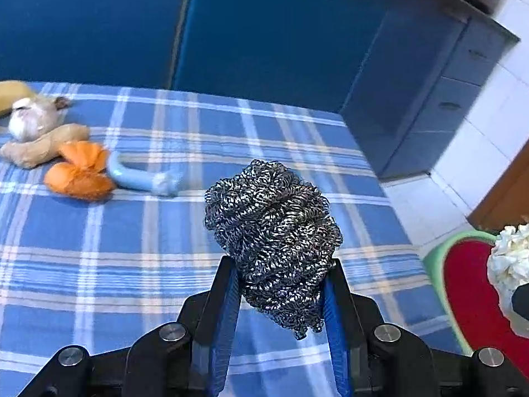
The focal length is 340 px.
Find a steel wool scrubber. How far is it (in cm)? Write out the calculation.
Position in the image: (268, 218)
Edge pixels: (238, 271), (333, 220)
Size in the image = √((333 - 238)² + (271 - 220)²) = 108 px
Physical size ≈ 3.6 cm
Distance from the camera = focal length × physical size / size in the image = 340 × 3.6 / 108 = 11.3 cm
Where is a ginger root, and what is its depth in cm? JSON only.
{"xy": [27, 155], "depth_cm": 24.7}
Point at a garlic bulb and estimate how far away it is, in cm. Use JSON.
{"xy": [33, 117], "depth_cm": 26.2}
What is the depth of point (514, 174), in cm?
117.8
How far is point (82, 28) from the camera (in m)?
0.449
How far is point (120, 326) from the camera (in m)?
0.192
